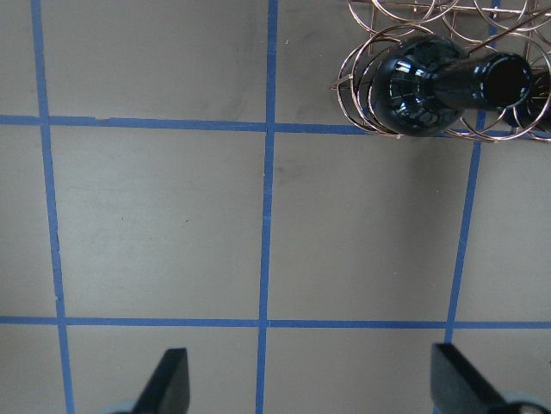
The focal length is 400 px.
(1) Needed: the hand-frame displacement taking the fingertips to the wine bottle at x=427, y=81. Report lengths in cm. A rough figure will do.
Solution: 8 cm to the right / 13 cm up / 11 cm forward
